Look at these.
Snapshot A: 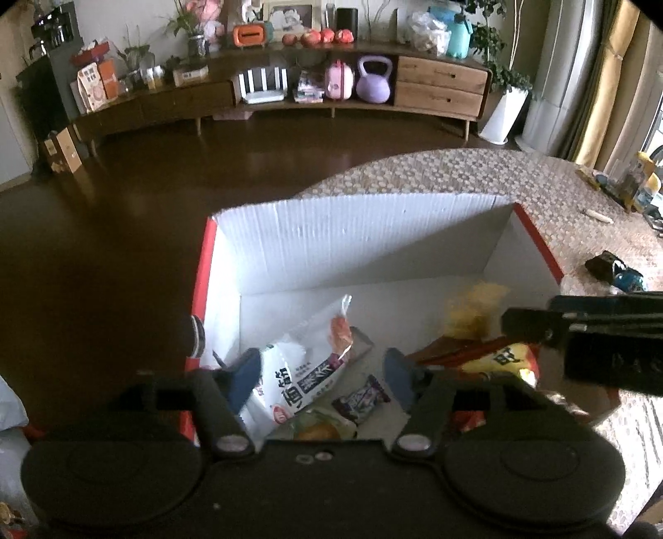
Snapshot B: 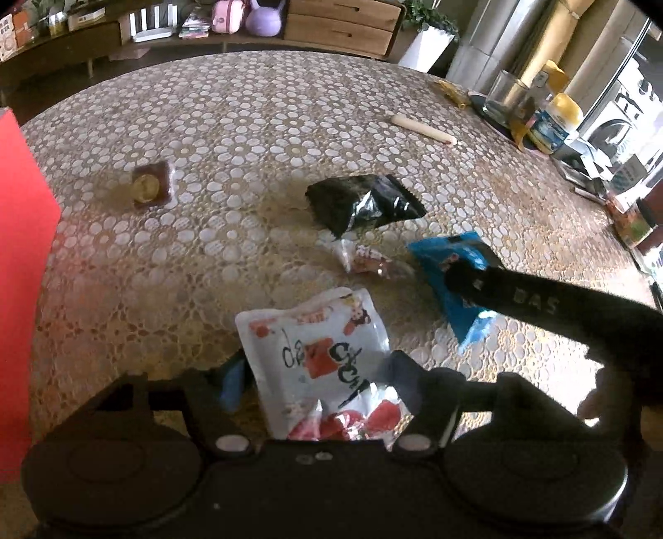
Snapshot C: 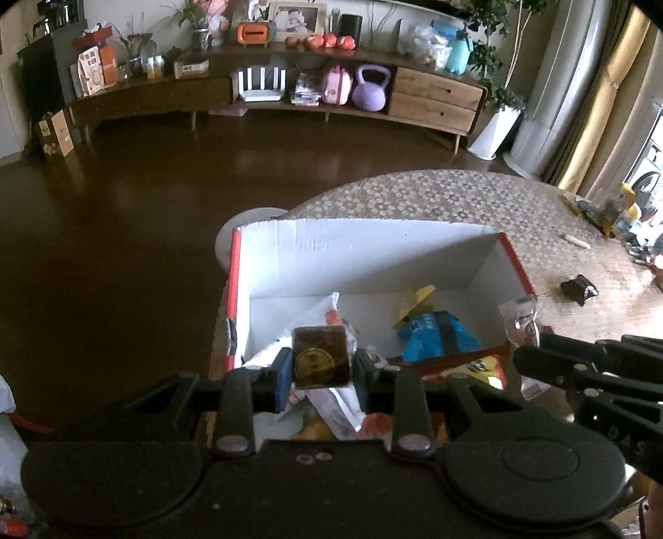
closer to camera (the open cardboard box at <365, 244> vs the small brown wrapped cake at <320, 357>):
The small brown wrapped cake.
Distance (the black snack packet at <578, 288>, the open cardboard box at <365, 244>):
388 mm.
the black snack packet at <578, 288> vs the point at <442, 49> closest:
The black snack packet at <578, 288>.
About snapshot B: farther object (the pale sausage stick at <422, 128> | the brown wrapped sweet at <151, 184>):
The pale sausage stick.
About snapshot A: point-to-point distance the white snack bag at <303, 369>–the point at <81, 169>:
2279 mm.
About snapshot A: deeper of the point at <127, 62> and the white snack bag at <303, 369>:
The point at <127, 62>.
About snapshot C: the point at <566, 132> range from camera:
1273 mm.
